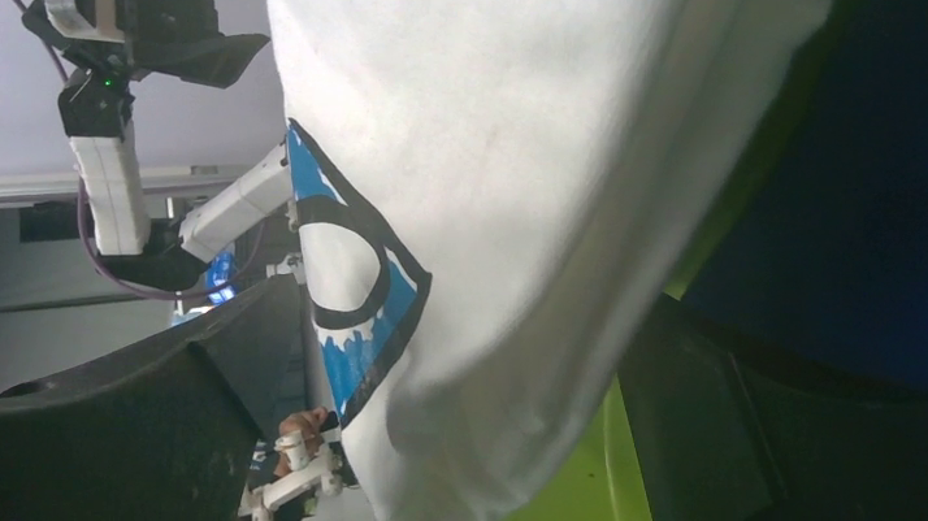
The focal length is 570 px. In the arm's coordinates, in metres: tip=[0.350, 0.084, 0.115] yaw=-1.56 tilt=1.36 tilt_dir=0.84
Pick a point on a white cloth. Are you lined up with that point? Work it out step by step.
White cloth: pixel (536, 46)
Where the gripper would land if lowered straight down: (698, 265)
Error right in the image ≈ 0.060 m (as if seen from straight overhead; perspective puts the point's pixel left of the landing spot)
Error up in the image ≈ 0.053 m
Image right, in the arm's axes = (cos(yaw), sin(yaw)) = (cos(-1.56), sin(-1.56)) = (0.011, -1.000)
Image up, in the arm's axes = (-sin(yaw), cos(yaw)) = (1.000, 0.011)
Move = error right × image right + error up × image up = 0.060 × (0.011, -1.000) + 0.053 × (1.000, 0.011) = (0.054, -0.059) m
New position = tip + move = (0.350, 0.084) + (0.054, -0.059) = (0.404, 0.025) m
Length of the move = √(0.054² + (-0.059)²) = 0.080 m
Lined up (within 0.02 m)? 0.080 ≥ 0.02, so no
